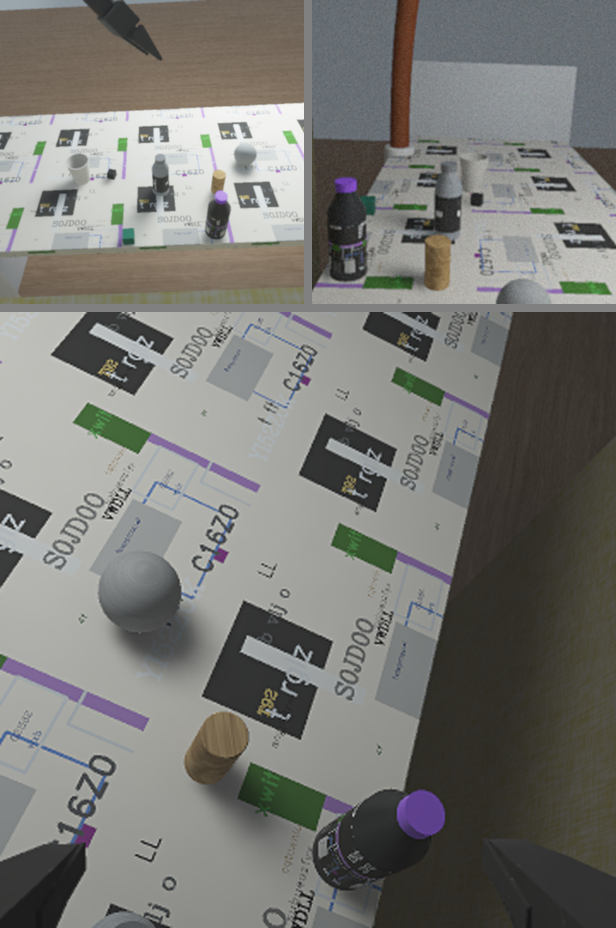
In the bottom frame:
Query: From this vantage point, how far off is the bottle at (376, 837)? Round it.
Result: Close to 50 cm.
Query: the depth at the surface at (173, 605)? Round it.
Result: The camera is 61 cm from the surface at (173, 605).
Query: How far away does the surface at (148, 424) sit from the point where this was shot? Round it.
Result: Maybe 76 cm.
